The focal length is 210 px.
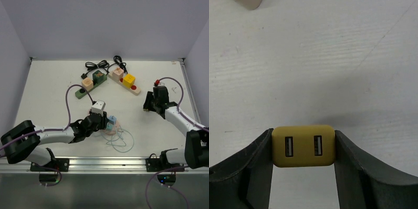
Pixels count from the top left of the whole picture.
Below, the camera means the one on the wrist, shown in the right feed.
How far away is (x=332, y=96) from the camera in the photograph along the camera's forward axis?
0.200m

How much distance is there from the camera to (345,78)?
0.196 meters

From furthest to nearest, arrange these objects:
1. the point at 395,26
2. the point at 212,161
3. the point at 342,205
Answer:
1. the point at 212,161
2. the point at 395,26
3. the point at 342,205

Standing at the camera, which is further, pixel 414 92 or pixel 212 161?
pixel 212 161

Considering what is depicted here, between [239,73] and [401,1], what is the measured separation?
0.536ft

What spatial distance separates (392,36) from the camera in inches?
7.28

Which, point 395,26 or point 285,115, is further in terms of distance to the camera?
point 285,115

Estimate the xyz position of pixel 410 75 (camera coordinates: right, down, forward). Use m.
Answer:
(0.086, -0.025, 0.187)

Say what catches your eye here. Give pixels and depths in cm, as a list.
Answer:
- yellow USB plug (303, 146): 12.7 cm

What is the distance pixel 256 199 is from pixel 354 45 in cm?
15.2

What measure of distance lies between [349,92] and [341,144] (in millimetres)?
91

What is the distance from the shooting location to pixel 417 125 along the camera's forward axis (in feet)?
0.632

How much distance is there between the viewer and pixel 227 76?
212 mm

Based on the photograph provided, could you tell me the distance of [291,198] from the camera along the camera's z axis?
222mm

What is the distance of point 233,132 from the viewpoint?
0.220 m

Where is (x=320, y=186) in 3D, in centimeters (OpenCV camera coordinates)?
(0.7, 8.6, 21.5)

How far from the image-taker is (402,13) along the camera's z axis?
181mm

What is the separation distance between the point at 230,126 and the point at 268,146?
0.119 meters
